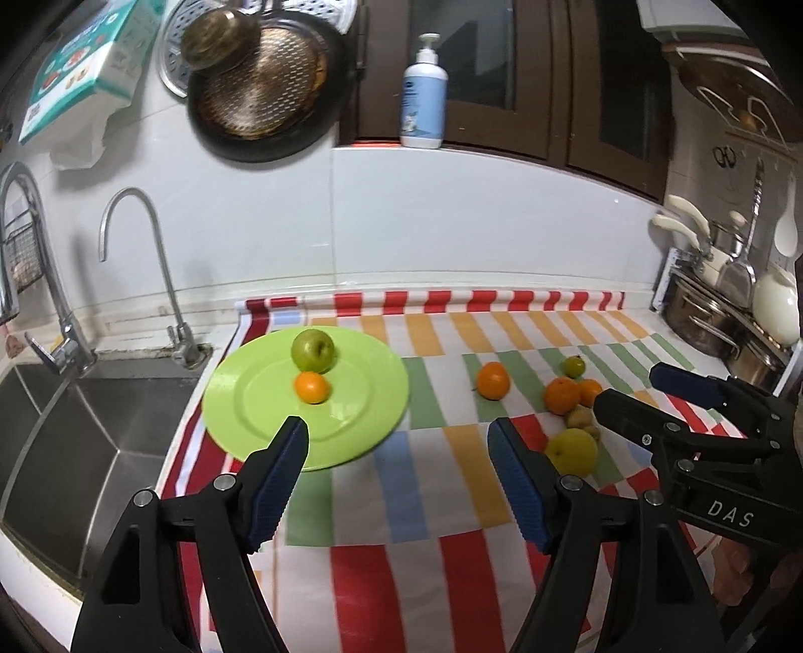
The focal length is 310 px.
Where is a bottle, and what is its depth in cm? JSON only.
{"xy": [425, 78], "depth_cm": 30.2}
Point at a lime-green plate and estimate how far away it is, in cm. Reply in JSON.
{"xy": [249, 398], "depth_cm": 30.1}
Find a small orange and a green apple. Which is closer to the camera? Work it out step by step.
Small orange: at (313, 389), depth ≈ 28.9 cm
Green apple: at (313, 347), depth ≈ 32.7 cm
Comparison: 28.9 < 32.7
Answer: small orange
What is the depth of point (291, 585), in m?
0.15
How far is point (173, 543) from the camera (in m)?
0.06
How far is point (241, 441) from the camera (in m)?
0.24
